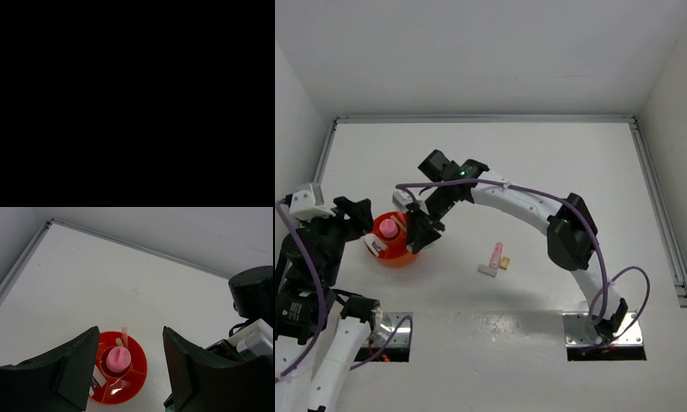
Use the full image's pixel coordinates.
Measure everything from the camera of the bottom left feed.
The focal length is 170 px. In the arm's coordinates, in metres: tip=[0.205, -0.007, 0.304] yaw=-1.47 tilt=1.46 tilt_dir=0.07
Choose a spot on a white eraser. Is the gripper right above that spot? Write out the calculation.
White eraser: pixel (100, 379)
Going straight down, the gripper lands at: (100, 377)
Gap right in the picture ≈ 0.001 m
Gap up in the picture ≈ -0.003 m
Picture right, in the arm's axes = (cos(yaw), sin(yaw)) = (cos(-1.47), sin(-1.47)) = (0.101, -0.995)
Picture up, in the arm's axes = (-sin(yaw), cos(yaw)) = (0.995, 0.101)
Move = gap right * picture right + gap up * picture up = 0.001 * (0.101, -0.995) + (-0.003) * (0.995, 0.101) = (-0.003, -0.001) m
Goal = tip + move = (0.205, -0.007) + (-0.003, -0.001) = (0.202, -0.008) m
Length of the move = sqrt((-0.003)^2 + (-0.001)^2) = 0.003 m
Lined up (within 0.02 m)? 0.003 < 0.02, so yes
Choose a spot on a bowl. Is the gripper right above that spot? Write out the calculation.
Bowl: pixel (128, 388)
Going straight down, the gripper lands at: (100, 377)
Gap right in the picture ≈ 0.068 m
Gap up in the picture ≈ -0.010 m
Picture right, in the arm's axes = (cos(yaw), sin(yaw)) = (cos(-1.47), sin(-1.47)) = (0.101, -0.995)
Picture up, in the arm's axes = (-sin(yaw), cos(yaw)) = (0.995, 0.101)
Move = gap right * picture right + gap up * picture up = 0.068 * (0.101, -0.995) + (-0.010) * (0.995, 0.101) = (-0.003, -0.069) m
Goal = tip + move = (0.205, -0.007) + (-0.003, -0.069) = (0.202, -0.076) m
Length of the move = sqrt((-0.003)^2 + (-0.069)^2) = 0.069 m
Lined up (within 0.02 m)? 0.069 >= 0.02, so no
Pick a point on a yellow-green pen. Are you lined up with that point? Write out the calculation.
Yellow-green pen: pixel (119, 342)
Going straight down, the gripper lands at: (100, 377)
Gap right in the picture ≈ 0.032 m
Gap up in the picture ≈ 0.070 m
Picture right, in the arm's axes = (cos(yaw), sin(yaw)) = (cos(-1.47), sin(-1.47)) = (0.101, -0.995)
Picture up, in the arm's axes = (-sin(yaw), cos(yaw)) = (0.995, 0.101)
Move = gap right * picture right + gap up * picture up = 0.032 * (0.101, -0.995) + 0.070 * (0.995, 0.101) = (0.073, -0.025) m
Goal = tip + move = (0.205, -0.007) + (0.073, -0.025) = (0.278, -0.032) m
Length of the move = sqrt(0.073^2 + (-0.025)^2) = 0.077 m
Lined up (within 0.02 m)? 0.077 >= 0.02, so no
